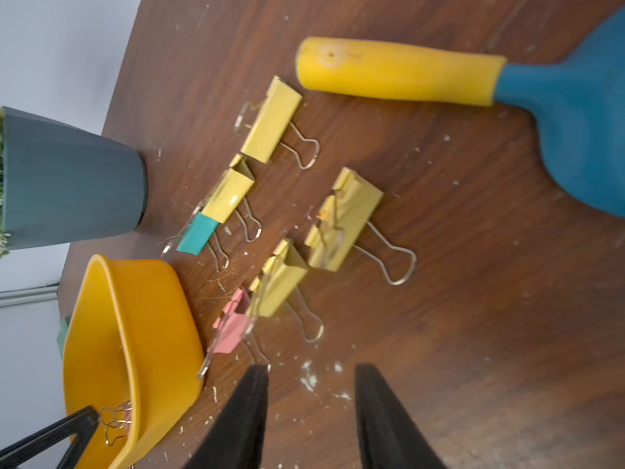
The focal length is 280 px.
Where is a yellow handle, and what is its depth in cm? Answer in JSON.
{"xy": [396, 71], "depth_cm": 12.6}
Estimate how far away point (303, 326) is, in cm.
18.3
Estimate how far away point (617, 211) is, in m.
0.086
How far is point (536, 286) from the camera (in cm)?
10.8
